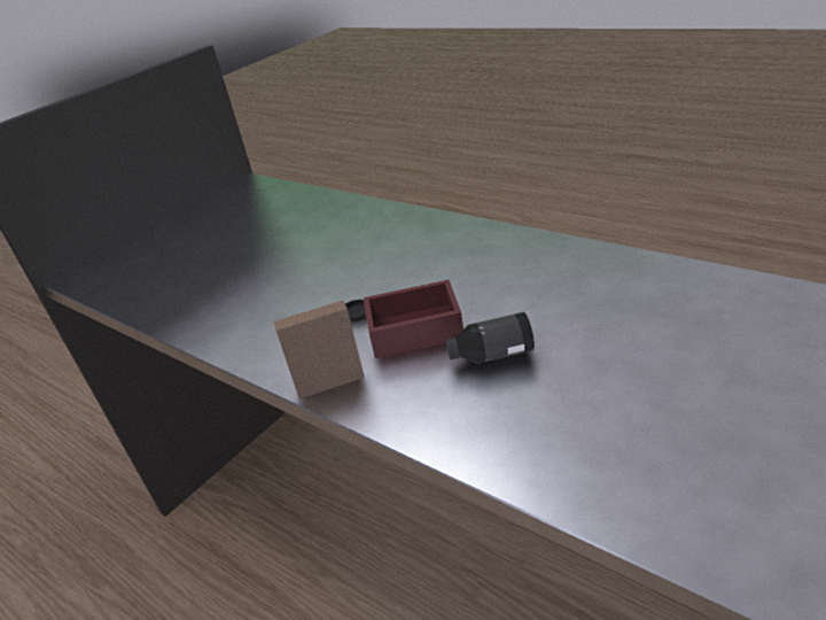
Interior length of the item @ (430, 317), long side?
About 12.2cm.
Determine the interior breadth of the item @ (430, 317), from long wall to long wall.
About 8.0cm.
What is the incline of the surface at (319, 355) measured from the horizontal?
About 90 deg.
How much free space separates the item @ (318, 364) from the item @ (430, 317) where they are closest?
About 2.8cm.
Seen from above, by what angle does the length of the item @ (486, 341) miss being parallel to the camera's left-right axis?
About 10 deg.
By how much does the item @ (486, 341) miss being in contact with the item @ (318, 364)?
About 12.4cm.
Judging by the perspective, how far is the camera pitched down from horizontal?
About 34 deg.
